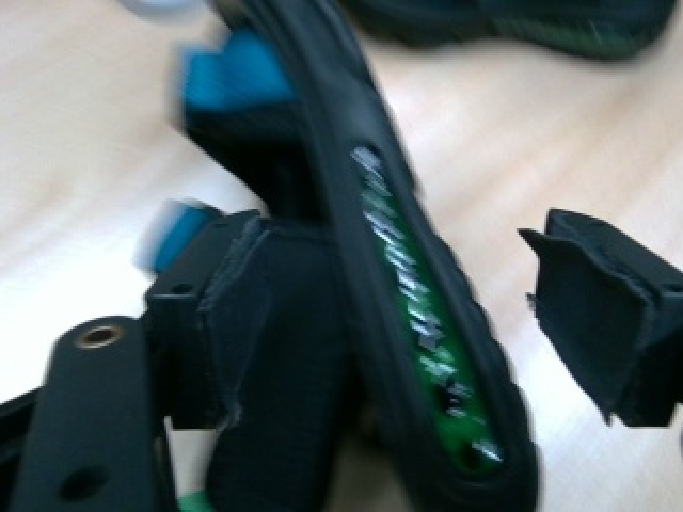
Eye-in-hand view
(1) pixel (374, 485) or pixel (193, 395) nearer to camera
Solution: Pixel (193, 395).
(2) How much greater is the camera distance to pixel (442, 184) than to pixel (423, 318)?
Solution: 107mm.
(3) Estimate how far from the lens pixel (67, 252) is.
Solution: 183mm.
